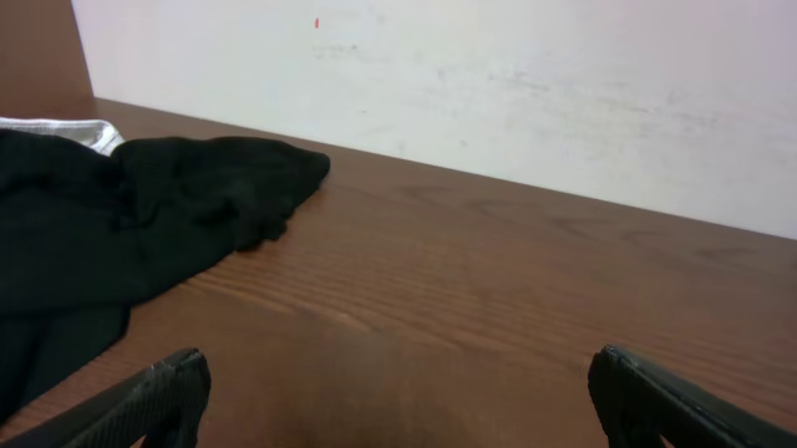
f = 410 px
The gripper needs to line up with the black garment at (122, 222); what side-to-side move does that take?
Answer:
left by 23.2 centimeters
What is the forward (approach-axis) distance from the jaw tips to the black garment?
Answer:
22.9 centimeters
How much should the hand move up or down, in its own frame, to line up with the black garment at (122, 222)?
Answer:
down by 7.3 centimeters
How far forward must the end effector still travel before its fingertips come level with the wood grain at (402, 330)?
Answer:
18.7 centimeters
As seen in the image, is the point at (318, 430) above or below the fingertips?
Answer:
below
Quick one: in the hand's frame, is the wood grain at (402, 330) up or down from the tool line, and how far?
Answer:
down by 15.0 centimeters
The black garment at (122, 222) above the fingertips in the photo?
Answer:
yes
